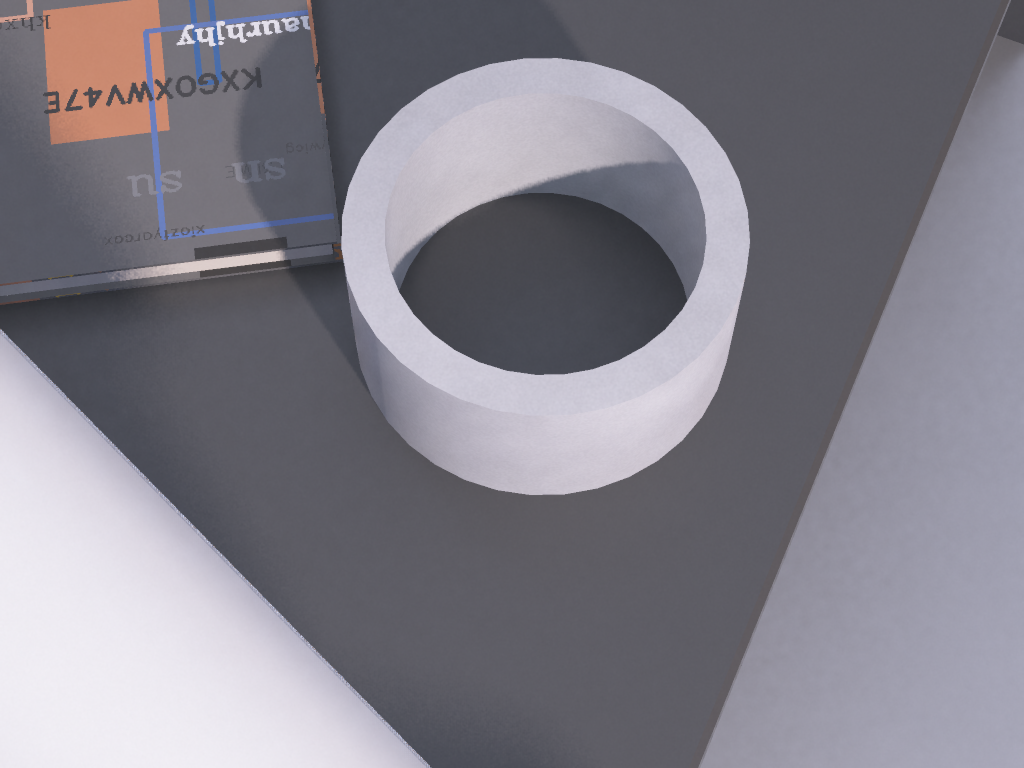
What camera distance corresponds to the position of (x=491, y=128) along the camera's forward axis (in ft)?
1.696

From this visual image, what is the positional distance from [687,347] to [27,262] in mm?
172

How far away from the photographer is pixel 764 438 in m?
0.521

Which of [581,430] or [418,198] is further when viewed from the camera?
[418,198]

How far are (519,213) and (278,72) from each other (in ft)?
0.244

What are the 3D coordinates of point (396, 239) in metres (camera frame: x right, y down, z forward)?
(-0.029, -0.036, 0.516)

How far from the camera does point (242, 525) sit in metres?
0.511

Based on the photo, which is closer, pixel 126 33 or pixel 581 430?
pixel 581 430

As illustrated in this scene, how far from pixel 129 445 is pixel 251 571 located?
46 mm

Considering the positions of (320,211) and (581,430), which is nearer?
(581,430)

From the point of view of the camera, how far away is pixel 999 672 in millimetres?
1138

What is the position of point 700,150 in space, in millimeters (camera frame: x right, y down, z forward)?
(45, -56, 500)

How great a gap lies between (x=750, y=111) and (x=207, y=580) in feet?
1.219

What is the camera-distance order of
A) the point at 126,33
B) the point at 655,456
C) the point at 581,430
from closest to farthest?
the point at 581,430, the point at 655,456, the point at 126,33

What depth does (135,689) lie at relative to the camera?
8.00 inches

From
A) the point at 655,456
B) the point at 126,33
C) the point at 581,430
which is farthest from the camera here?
the point at 126,33

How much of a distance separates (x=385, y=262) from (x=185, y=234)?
7.0 cm

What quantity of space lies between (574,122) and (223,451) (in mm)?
120

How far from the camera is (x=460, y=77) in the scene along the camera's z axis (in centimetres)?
50.9

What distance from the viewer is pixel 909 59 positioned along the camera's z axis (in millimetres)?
568

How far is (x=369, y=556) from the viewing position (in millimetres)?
507

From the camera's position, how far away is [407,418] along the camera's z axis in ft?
1.655

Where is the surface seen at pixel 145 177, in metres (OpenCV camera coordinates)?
(-0.095, -0.053, 0.539)
